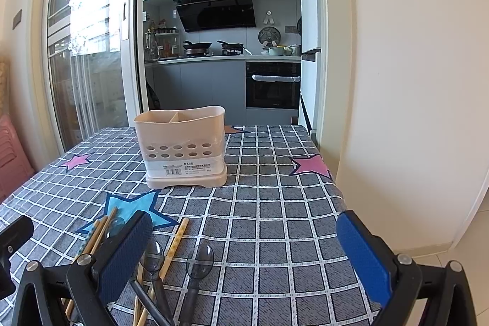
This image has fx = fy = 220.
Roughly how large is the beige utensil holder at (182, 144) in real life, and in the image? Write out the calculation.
True span ≈ 13.9 cm
Opposite edges: (179, 110), (182, 185)
Span in the image = √((182 − 179)² + (185 − 110)²) = 75 px
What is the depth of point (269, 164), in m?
0.462
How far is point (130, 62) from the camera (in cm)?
66.1
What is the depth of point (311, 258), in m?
0.235
